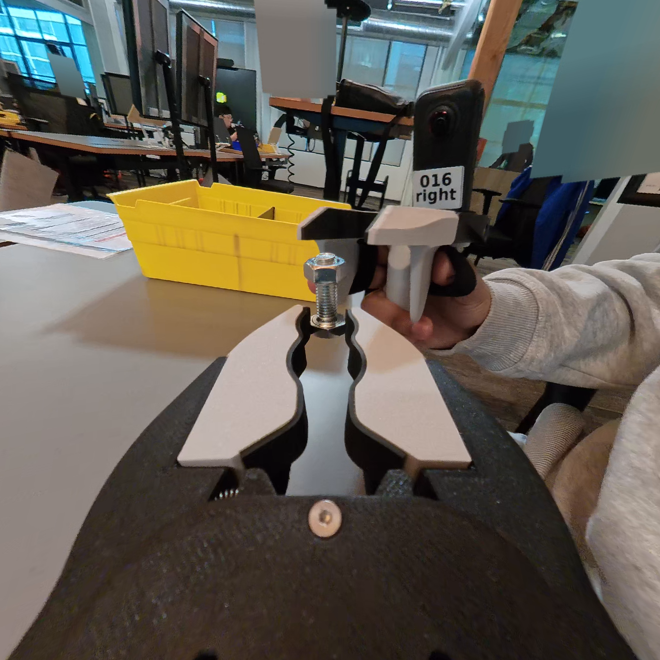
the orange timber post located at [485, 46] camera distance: 197.0 centimeters
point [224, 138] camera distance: 350.4 centimeters
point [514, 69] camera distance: 443.2 centimeters
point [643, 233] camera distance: 211.9 centimeters
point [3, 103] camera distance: 325.7 centimeters
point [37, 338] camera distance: 25.4 centimeters
